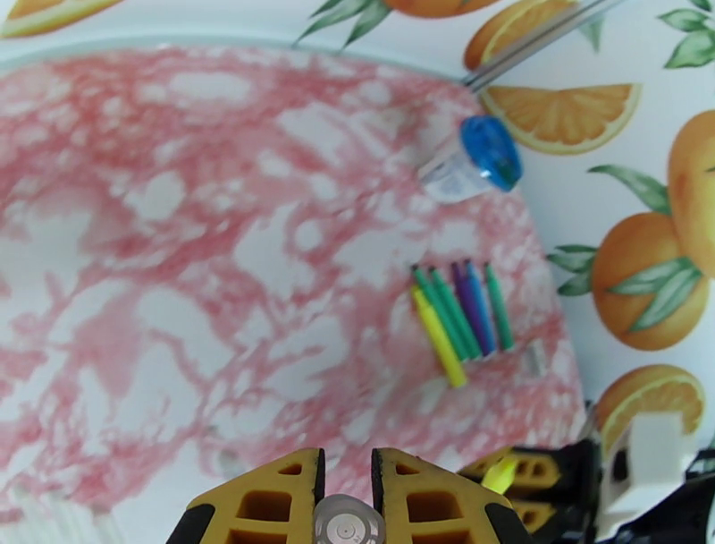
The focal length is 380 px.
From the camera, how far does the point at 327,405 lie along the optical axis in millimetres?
299

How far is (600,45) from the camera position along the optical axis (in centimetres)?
46.3

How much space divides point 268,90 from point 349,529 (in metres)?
0.383

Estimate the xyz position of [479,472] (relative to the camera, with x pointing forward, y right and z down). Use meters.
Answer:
(0.189, 0.075, 0.113)

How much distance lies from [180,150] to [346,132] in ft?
0.619

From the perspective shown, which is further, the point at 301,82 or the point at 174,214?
the point at 301,82

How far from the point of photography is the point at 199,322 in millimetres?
256

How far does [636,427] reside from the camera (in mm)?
125

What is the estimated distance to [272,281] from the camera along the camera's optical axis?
0.300 metres

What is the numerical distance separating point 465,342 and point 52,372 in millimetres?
392

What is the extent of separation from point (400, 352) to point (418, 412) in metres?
0.065

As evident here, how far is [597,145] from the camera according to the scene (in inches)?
21.51

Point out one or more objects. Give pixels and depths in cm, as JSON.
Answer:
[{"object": "small pale round cap", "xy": [342, 530], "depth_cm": 6.1}]

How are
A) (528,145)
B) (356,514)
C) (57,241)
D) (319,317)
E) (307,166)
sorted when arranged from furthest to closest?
1. (528,145)
2. (307,166)
3. (319,317)
4. (57,241)
5. (356,514)

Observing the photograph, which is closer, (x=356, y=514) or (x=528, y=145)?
(x=356, y=514)

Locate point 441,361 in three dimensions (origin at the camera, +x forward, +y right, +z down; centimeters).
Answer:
(39.0, 9.7, 8.9)

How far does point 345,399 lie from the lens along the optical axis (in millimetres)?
311

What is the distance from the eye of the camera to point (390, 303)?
0.368 meters
